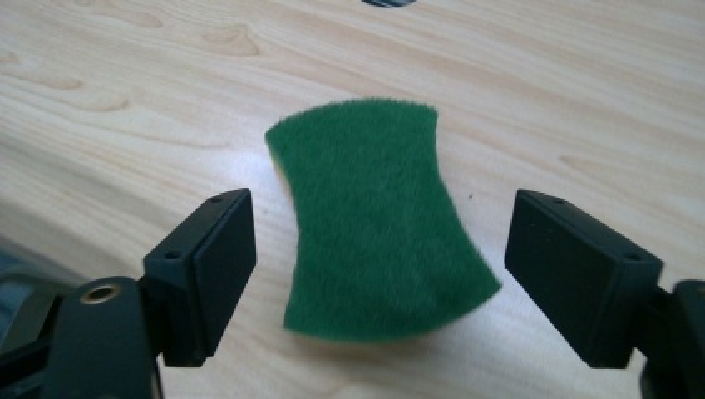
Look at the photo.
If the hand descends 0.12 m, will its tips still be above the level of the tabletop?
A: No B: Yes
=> A
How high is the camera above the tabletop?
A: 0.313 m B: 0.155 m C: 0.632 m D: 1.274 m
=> B
